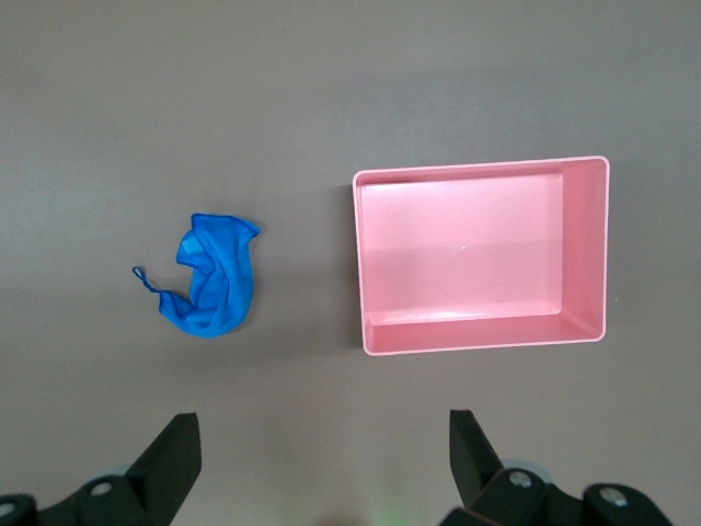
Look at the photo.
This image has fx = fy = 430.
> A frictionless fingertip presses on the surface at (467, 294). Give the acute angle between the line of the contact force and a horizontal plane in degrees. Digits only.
89
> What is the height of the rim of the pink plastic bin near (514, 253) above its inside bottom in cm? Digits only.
9.0
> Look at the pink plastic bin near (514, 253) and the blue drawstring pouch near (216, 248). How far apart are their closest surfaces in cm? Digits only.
14.2
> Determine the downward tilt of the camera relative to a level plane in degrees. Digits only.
81
